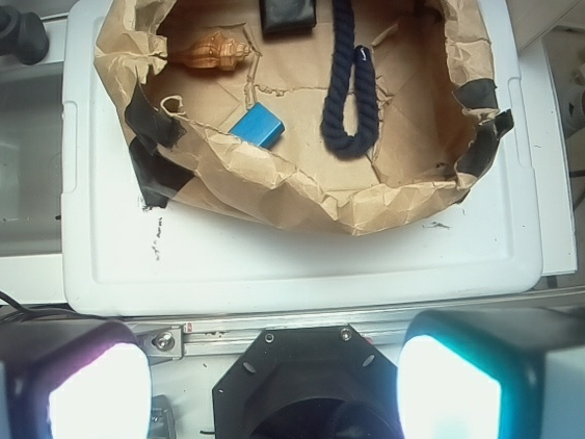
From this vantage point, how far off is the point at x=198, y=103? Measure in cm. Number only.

28

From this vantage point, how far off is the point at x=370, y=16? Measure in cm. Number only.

29

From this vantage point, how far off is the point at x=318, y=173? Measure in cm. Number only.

28

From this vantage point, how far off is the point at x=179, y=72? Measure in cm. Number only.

28

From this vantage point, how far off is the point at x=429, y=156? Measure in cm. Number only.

28

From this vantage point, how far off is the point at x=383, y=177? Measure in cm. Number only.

28

